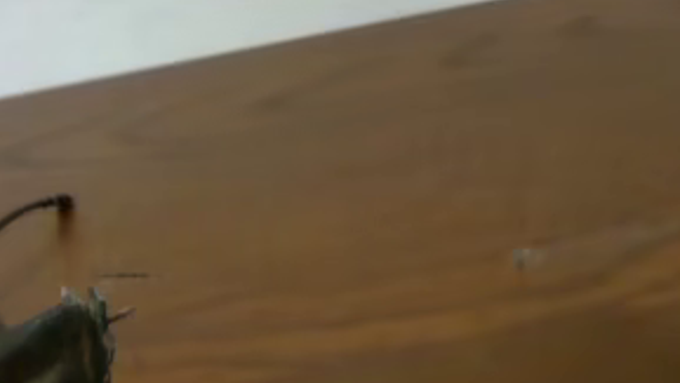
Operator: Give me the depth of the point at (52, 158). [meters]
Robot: It's about 0.572 metres away.
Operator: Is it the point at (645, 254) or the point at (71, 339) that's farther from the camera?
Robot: The point at (645, 254) is more distant.
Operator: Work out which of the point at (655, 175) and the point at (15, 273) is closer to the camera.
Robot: The point at (655, 175).
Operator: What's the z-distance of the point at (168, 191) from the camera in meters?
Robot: The camera is 0.494 metres from the point at (168, 191).
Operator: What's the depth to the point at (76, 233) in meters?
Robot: 0.482 metres, roughly.
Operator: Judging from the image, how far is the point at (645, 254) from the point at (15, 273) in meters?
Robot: They're about 0.341 metres apart.
